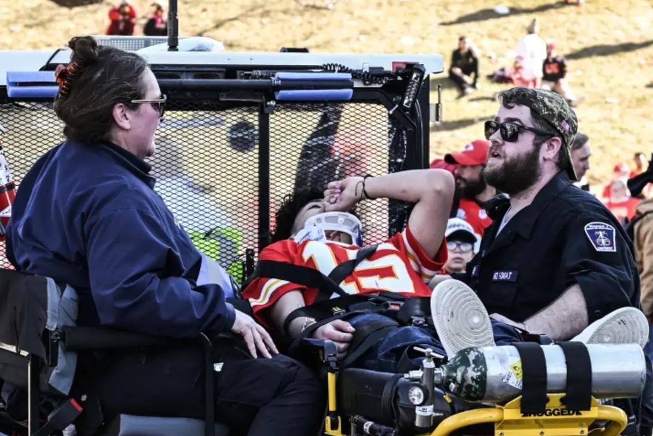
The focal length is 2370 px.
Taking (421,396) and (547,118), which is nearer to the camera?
(421,396)

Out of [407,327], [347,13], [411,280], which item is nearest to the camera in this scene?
[407,327]

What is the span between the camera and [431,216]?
31.9 ft

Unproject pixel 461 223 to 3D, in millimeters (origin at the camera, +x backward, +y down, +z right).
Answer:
(-13696, 33, 780)

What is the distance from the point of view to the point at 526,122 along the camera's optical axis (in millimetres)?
9759

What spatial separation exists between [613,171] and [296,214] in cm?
3492

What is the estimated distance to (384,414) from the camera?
711cm

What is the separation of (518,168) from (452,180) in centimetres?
28

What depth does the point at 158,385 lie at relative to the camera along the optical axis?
291 inches

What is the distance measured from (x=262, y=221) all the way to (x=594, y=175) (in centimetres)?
3674

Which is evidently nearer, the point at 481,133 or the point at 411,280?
the point at 411,280

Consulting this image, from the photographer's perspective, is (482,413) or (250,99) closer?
(482,413)

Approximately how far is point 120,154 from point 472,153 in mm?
7489

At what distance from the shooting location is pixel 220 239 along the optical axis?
1034 cm

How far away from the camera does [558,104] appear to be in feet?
32.3

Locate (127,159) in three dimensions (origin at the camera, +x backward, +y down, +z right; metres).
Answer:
(-7.49, -0.18, -0.63)

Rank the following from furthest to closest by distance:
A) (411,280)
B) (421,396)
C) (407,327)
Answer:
(411,280)
(407,327)
(421,396)

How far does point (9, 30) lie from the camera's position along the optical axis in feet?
175

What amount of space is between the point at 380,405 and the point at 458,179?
7.51m

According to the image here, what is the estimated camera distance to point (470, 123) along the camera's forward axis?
160ft

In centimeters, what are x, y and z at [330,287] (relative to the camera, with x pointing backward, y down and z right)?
(-930, 27, 2)

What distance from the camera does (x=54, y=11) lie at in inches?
2180

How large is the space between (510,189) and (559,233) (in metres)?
0.56
